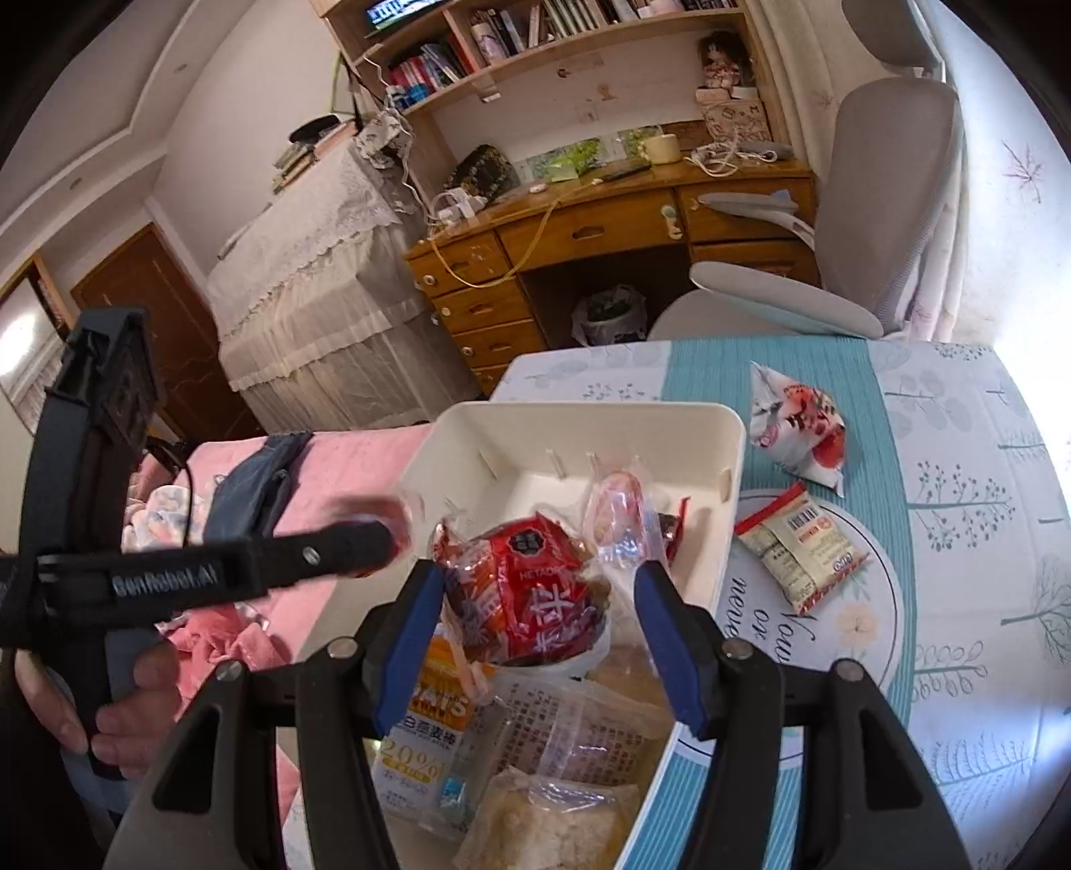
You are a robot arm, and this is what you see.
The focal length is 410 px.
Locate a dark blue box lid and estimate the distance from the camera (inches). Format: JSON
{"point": null, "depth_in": null}
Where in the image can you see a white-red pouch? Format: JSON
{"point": [800, 429]}
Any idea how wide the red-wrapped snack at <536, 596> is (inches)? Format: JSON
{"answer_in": 1.9}
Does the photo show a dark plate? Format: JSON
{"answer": false}
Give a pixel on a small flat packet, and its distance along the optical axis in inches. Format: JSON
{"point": [804, 546], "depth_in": 9.1}
